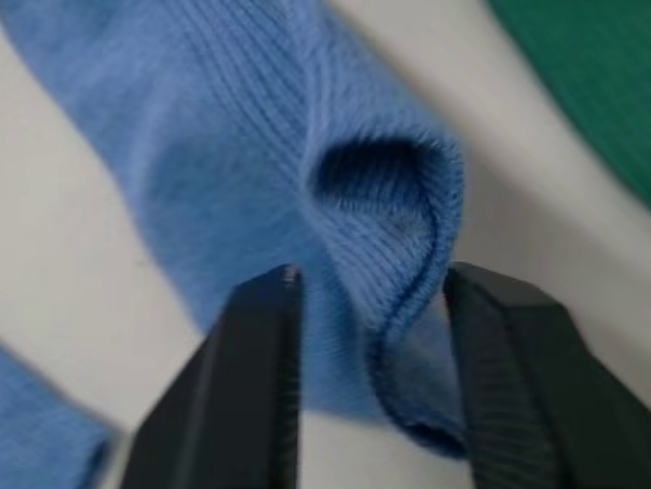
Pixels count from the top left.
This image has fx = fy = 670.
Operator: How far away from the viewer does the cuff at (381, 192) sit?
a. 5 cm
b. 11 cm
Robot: b
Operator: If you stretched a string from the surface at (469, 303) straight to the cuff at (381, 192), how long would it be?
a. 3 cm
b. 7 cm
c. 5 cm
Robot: a
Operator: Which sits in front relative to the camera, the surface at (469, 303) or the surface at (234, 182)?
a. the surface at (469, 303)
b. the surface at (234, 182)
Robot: a
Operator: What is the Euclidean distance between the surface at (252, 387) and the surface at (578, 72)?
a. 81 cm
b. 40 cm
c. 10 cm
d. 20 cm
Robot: c
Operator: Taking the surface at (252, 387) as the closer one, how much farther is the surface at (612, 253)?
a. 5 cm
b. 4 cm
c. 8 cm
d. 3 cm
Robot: a
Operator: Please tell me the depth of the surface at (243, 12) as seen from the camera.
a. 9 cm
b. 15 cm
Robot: b
